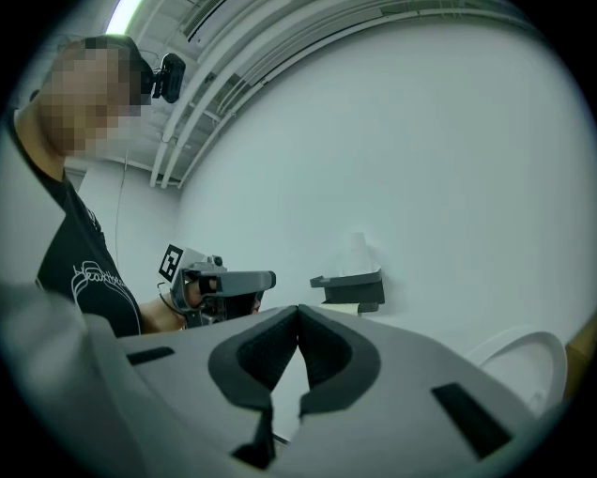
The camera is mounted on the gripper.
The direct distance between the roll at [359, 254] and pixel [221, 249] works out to thirty-one inches.
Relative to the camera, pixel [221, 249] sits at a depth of thirty-one inches.
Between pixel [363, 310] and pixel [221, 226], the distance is thirty-four inches.
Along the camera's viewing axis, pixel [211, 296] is seven inches out.
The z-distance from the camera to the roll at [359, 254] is twelve inches.
